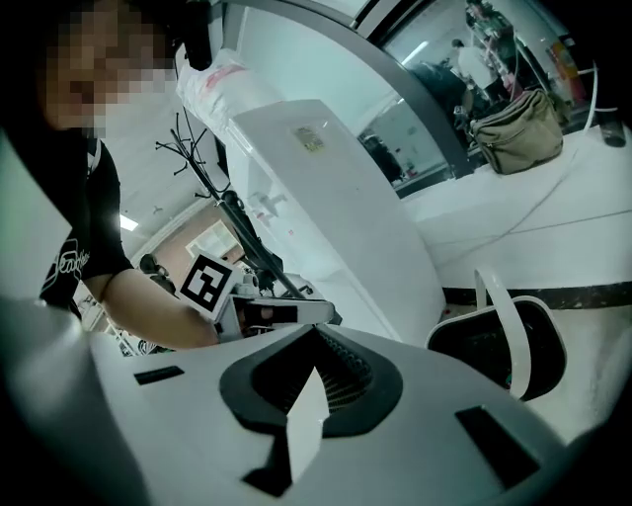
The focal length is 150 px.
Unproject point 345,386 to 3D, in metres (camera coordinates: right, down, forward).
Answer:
(0.019, 0.081, 0.070)

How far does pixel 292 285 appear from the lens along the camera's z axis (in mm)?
860

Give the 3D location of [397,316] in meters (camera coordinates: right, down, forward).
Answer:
(0.209, 0.165, 0.328)

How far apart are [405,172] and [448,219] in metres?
0.604

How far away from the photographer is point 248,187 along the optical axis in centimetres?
35.4

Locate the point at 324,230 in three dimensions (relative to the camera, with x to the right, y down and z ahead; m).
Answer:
(0.018, -0.037, 0.267)

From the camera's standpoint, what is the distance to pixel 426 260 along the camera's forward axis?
408 millimetres

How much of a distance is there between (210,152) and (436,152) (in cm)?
325.4

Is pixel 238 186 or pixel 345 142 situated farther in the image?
pixel 238 186

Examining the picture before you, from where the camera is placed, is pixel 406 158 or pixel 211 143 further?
pixel 211 143

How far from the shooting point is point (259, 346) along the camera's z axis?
6.9 cm

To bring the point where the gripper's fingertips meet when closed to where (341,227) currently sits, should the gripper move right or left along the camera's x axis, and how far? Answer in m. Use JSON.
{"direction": "right", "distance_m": 0.059}

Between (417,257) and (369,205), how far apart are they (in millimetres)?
222

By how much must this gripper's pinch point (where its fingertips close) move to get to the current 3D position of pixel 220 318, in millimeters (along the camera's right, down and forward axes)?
(-91, 18, 28)

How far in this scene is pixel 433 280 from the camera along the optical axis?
419mm

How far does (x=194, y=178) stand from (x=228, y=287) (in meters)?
3.840

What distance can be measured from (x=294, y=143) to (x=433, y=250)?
49.7cm

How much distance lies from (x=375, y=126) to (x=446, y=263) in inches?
29.89

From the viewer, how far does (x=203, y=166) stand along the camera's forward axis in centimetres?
230.1

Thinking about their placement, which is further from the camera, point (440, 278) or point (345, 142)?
point (440, 278)

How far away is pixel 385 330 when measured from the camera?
1.126 feet

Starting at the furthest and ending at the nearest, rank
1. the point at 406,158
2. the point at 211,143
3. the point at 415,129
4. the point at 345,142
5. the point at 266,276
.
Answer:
the point at 211,143 → the point at 266,276 → the point at 406,158 → the point at 415,129 → the point at 345,142

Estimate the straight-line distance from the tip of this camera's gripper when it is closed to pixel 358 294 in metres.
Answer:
0.242

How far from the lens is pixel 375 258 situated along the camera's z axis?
12.27 inches

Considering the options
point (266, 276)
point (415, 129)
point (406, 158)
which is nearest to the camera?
point (415, 129)

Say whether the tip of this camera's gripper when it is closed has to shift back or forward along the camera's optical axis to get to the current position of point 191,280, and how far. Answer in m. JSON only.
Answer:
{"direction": "forward", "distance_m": 0.031}

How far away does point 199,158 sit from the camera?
2045 mm
